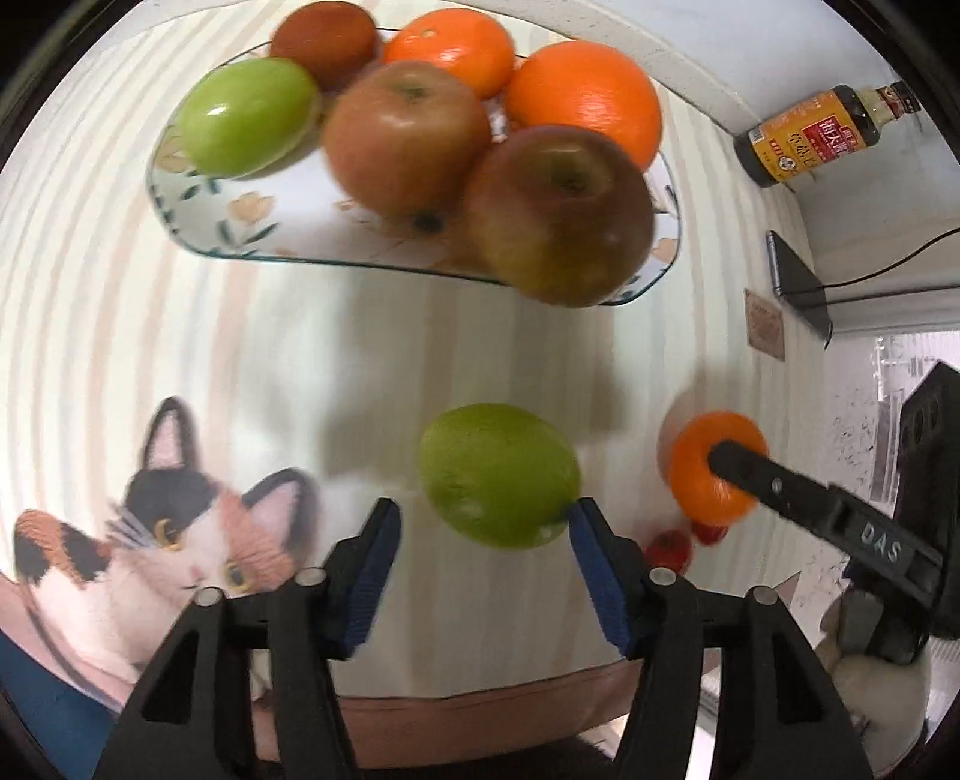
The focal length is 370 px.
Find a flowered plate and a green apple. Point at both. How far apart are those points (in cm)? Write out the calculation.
Flowered plate: at (285, 212), depth ~ 12.4 cm
Green apple: at (498, 472), depth ~ 11.0 cm
Difference in the image plane ~ 13.6 cm
Depth difference = 12.4 - 11.0 = 1.4 cm
Straight-line distance = sqrt(difference in the image plane**2 + depth difference**2) = sqrt(13.6**2 + 1.4**2) = 13.7 cm
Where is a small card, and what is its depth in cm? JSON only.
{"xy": [765, 320], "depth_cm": 23.7}
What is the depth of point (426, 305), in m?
0.153
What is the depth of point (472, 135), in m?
0.093
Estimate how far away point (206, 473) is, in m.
0.124
